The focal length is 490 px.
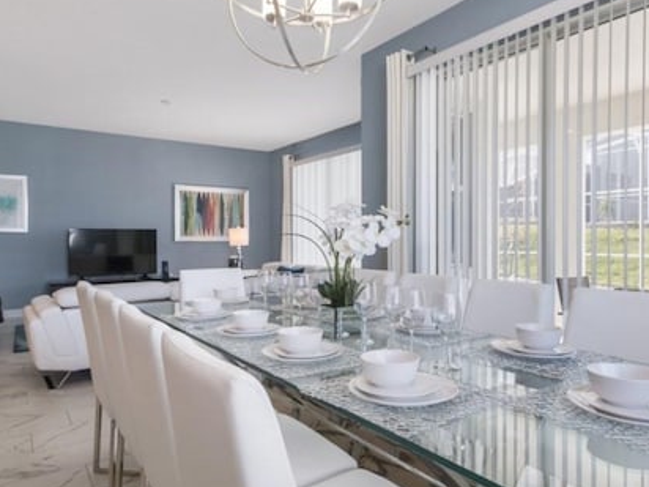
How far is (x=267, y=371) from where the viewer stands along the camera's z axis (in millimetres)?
1385

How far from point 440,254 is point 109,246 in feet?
16.6

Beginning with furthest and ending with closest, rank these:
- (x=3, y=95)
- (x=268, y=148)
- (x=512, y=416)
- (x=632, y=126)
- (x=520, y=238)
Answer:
(x=268, y=148), (x=3, y=95), (x=520, y=238), (x=632, y=126), (x=512, y=416)

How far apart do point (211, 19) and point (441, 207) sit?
2.09 meters

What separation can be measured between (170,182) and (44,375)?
14.3 ft

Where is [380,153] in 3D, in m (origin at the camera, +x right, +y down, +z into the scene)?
(0.46, -0.74, 4.08)

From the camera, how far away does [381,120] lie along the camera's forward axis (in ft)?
13.3

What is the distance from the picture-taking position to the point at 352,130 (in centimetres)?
657

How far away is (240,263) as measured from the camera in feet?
24.6

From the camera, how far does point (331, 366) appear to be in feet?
4.69

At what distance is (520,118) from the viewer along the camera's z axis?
2950mm

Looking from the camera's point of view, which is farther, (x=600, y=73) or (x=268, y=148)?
(x=268, y=148)

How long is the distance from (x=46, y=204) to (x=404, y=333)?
627cm

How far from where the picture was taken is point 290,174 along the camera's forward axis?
7740 mm

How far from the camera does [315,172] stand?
7.30 meters

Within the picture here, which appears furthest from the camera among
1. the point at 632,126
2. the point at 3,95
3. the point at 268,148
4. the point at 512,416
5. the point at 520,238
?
the point at 268,148

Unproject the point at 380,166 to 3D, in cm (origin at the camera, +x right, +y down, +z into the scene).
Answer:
(46, -63, 408)

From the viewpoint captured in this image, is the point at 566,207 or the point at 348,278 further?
the point at 566,207

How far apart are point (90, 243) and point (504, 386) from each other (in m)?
6.57

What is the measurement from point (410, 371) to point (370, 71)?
348 centimetres

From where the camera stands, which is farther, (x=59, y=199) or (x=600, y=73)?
(x=59, y=199)

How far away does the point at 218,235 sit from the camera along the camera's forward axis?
26.0ft

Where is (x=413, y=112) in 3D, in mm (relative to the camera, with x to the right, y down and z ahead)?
(652, -954, 3634)
